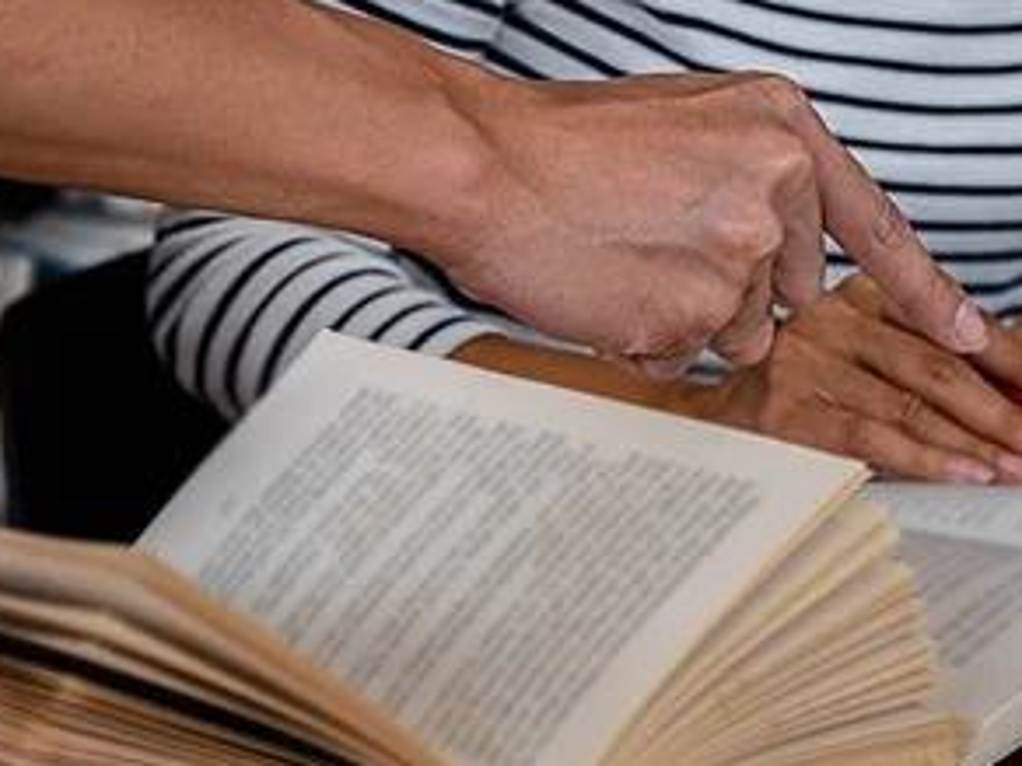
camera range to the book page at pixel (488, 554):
99 cm.
